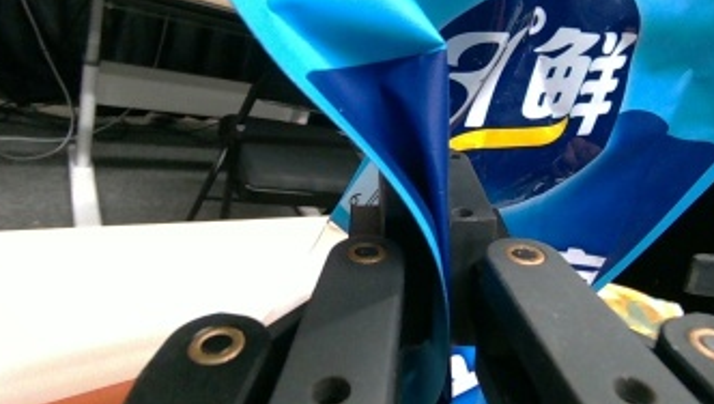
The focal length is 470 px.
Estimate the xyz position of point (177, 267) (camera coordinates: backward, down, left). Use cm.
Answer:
(-44.5, 6.0, 16.5)

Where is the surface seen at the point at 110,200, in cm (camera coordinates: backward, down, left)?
(-154.1, -0.5, 78.6)

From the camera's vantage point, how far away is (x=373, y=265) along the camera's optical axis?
7.5cm

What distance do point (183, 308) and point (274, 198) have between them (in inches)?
29.07

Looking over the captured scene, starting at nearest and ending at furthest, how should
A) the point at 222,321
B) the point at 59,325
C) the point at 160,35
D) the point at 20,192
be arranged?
the point at 222,321 < the point at 59,325 < the point at 20,192 < the point at 160,35

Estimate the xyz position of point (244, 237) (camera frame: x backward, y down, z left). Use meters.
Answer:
(-0.518, 0.038, 0.122)

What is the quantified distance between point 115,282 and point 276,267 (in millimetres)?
144

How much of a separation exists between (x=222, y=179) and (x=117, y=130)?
82.6 cm

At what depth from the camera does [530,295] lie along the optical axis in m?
0.063

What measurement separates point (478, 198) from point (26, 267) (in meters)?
0.426

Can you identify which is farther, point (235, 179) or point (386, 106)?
point (235, 179)

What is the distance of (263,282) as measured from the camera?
45.9 cm

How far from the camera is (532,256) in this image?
0.241ft

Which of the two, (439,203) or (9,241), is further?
(9,241)

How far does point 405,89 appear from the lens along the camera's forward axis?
74mm

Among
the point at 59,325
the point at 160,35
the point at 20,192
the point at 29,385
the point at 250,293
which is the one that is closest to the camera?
the point at 29,385

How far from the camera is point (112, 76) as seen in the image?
150.4 cm

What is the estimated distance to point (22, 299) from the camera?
0.367m

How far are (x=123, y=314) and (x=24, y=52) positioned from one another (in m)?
1.691

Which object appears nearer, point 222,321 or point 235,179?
point 222,321

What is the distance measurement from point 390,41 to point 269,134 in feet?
4.112

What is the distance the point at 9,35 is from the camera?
160.0 cm

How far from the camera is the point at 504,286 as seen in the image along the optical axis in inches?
2.58
